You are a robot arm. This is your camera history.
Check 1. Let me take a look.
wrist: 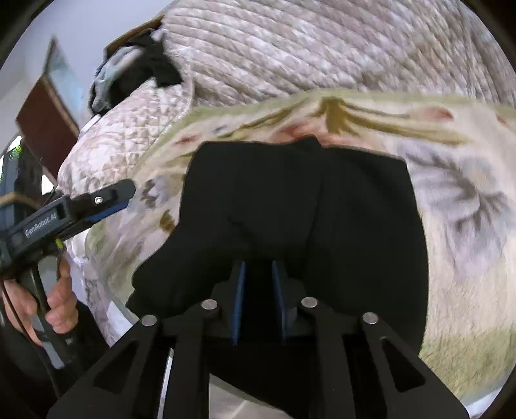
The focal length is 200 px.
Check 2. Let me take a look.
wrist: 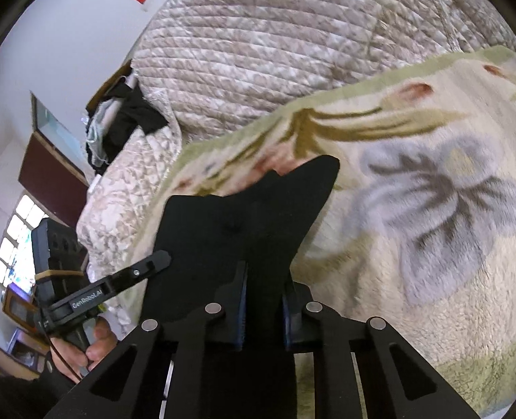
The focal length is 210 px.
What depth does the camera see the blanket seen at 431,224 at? 12 centimetres
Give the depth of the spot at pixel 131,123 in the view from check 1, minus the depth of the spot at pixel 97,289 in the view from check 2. 26 centimetres
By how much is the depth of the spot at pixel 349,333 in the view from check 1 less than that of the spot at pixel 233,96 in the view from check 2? 40 centimetres
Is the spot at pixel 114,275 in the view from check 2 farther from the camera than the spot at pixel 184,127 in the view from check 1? no
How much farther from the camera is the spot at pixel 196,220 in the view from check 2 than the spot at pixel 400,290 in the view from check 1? 11 centimetres
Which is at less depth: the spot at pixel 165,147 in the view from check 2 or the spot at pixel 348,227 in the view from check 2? the spot at pixel 348,227 in the view from check 2
